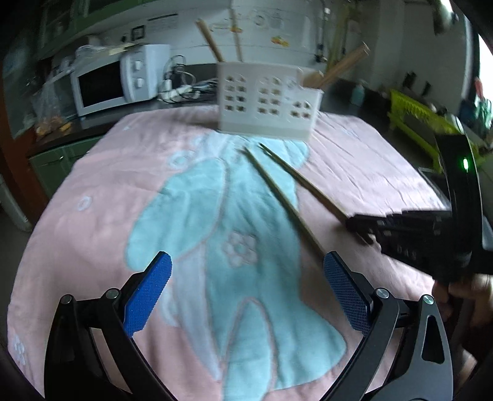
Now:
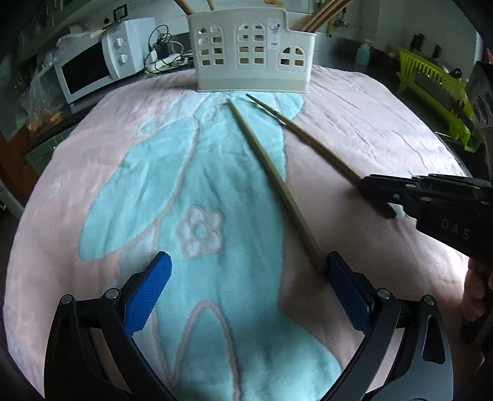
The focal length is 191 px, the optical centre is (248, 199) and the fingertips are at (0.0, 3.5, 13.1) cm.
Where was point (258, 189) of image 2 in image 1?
[280, 220]
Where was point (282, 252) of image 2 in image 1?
[300, 263]
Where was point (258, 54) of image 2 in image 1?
[274, 106]
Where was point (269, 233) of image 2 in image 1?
[290, 251]
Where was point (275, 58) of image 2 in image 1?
[288, 110]
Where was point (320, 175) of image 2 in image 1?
[322, 213]
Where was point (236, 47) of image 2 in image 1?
[257, 98]
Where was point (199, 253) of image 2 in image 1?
[241, 264]
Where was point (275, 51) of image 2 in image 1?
[287, 104]
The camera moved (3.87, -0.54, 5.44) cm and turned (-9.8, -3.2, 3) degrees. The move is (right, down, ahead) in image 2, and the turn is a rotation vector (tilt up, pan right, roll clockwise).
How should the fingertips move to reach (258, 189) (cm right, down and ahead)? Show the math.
In image 1: (280, 220)
Lens distortion: small
With the camera's turn undone = (280, 220) rotated by (9.8, 3.2, -3) degrees = (291, 185)
Parallax in x = 291 − 258 = 33 px
Pixels from centre = 291 − 248 = 43 px
Depth = (focal length × move right − pixels from centre × move ahead) / parallax = (191 × 3.87 − 43 × 5.44) / 33 = (739.17 − 233.92) / 33 = 505.25 / 33 = 15.3 cm
Right of the camera = (x − centre x) × depth / focal length = (258 − 248) × 15.3 / 191 = 0.8 cm
Down from the camera = (y − centre y) × depth / focal length = (189 − 199) × 15.3 / 191 = -0.8 cm
From the fingertips = (right, down, depth) − fingertips = (0.8, -0.8, 15.3) − (0.0, 3.5, 13.1) = (0.8, -4.3, 2.2) cm
Between the fingers? no
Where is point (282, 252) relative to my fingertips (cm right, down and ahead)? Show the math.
In image 1: (300, 263)
Lens distortion: too large to triangulate
Estimated depth ≈ 11.8 cm
Right of the camera ≈ 2.2 cm
Down from the camera ≈ 3.4 cm
From the fingertips = (right, down, depth) − fingertips = (2.2, 3.4, 11.8) − (0.0, 3.5, 13.1) = (2.2, -0.1, -1.3) cm
Between the fingers? maybe
